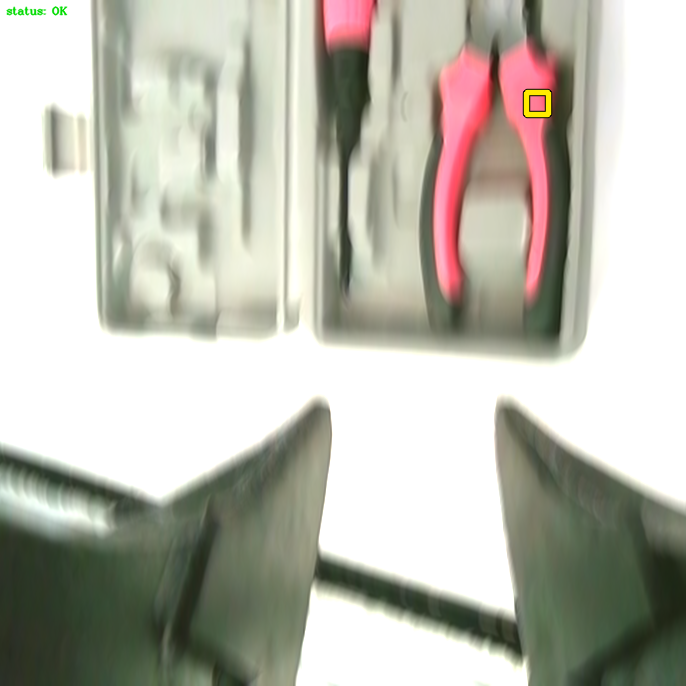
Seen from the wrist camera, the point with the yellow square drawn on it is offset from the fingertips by 0.05 m to the right.
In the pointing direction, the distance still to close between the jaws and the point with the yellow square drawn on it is 0.11 m.
